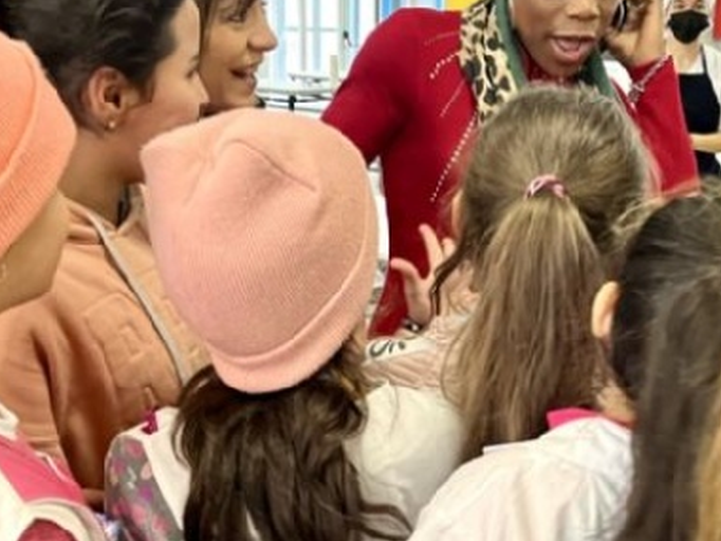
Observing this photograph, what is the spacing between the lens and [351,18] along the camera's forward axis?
13823 millimetres

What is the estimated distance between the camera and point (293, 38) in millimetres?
13330

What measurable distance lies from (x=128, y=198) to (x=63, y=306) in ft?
0.78

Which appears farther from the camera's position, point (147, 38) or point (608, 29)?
point (608, 29)

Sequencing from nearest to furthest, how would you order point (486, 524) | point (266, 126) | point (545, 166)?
point (486, 524)
point (266, 126)
point (545, 166)

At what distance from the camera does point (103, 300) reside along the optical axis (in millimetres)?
1125

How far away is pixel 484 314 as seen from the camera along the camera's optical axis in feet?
3.39

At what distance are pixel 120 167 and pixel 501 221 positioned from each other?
18.3 inches

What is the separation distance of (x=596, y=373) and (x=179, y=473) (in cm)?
41

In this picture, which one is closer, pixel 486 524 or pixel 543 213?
pixel 486 524

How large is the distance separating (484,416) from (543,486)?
18 cm

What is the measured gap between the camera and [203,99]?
4.23 feet

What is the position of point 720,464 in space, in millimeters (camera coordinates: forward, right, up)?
(714, 256, -138)

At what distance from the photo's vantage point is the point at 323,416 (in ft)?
3.01

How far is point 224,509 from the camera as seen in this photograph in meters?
0.89

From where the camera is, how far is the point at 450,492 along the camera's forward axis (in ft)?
2.75

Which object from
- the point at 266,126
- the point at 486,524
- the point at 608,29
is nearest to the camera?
the point at 486,524

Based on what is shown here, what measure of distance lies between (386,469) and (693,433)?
1.04 feet

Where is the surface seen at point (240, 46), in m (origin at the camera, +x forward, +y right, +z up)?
(1.50, -0.17, 0.32)

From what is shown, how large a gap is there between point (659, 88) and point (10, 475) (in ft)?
4.42

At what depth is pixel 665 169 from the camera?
178cm

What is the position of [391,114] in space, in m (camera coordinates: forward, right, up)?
(1.70, 0.05, 0.25)

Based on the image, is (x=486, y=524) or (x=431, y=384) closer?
(x=486, y=524)
